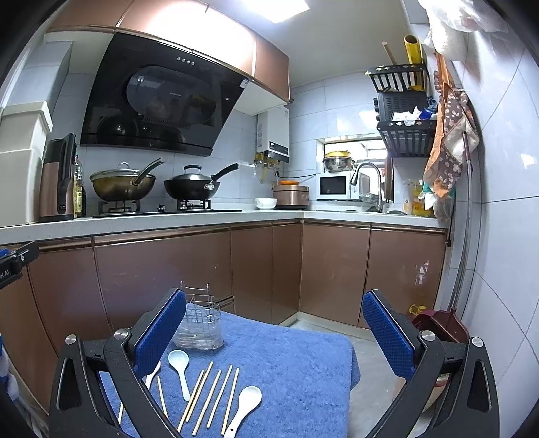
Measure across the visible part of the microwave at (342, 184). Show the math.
True span ≈ 24.6 cm
Endpoints: (342, 171), (342, 200)
Span in the image = 200 - 171 = 29 px
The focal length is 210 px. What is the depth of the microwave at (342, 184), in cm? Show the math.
Distance from the camera = focal length × true span / span in the image = 210 × 24.6 / 29 = 178.1 cm
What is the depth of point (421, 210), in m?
1.229
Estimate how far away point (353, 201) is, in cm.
165.4
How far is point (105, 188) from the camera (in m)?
0.622
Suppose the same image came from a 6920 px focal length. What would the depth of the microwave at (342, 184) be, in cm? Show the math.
Distance from the camera = focal length × true span / span in the image = 6920 × 24.6 / 29 = 5870.1 cm
